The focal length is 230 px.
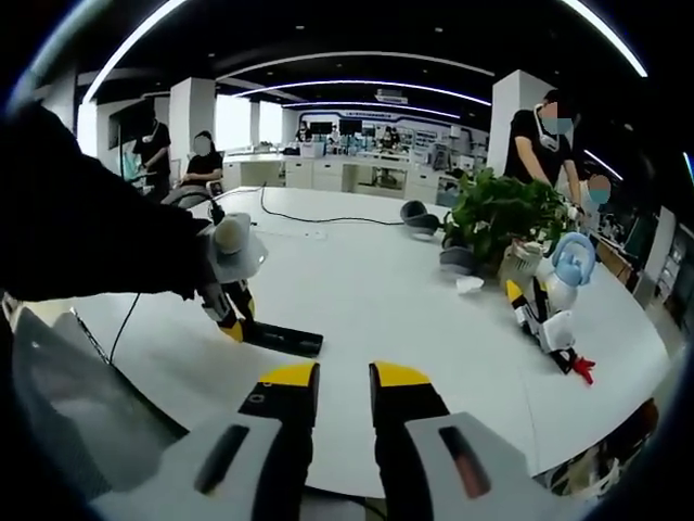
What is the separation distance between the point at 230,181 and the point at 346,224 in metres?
2.968

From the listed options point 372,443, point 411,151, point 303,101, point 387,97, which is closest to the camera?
point 372,443

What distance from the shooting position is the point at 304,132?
15.928 ft

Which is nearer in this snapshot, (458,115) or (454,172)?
(454,172)

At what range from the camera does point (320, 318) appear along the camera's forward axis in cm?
39.1

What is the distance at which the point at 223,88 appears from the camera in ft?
10.873

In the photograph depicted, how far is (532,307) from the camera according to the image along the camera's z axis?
1.264 ft

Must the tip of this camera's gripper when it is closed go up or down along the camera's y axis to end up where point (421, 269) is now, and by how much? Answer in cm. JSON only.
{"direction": "up", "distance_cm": 3.5}

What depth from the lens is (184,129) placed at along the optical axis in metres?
2.801

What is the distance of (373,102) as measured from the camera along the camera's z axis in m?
4.582

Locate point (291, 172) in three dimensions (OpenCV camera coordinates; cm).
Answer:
(-69.3, -114.8, 272.0)

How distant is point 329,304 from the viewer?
42.5cm

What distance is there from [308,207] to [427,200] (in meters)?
1.985

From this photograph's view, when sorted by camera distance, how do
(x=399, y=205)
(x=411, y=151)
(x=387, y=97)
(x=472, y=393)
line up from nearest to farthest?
(x=472, y=393) < (x=399, y=205) < (x=411, y=151) < (x=387, y=97)

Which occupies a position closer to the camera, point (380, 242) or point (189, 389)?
point (189, 389)

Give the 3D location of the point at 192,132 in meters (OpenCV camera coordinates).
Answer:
(-2.727, -2.299, 2.926)

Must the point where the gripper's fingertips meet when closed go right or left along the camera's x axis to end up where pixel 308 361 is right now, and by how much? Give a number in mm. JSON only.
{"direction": "left", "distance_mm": 65}

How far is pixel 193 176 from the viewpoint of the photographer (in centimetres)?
185.1

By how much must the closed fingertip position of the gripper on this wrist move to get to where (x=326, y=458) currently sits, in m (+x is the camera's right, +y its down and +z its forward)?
(-0.032, 0.165, 0.058)

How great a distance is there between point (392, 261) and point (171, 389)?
21.56 inches

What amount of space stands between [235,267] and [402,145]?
211.74 inches

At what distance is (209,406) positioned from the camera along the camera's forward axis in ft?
0.712

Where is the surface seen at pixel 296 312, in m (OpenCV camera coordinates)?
(-0.088, 0.091, 0.400)

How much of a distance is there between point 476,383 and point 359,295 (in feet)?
0.907

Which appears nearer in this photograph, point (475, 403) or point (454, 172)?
point (475, 403)

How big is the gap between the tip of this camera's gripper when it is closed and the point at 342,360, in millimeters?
210

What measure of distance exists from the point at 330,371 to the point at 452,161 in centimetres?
317.7
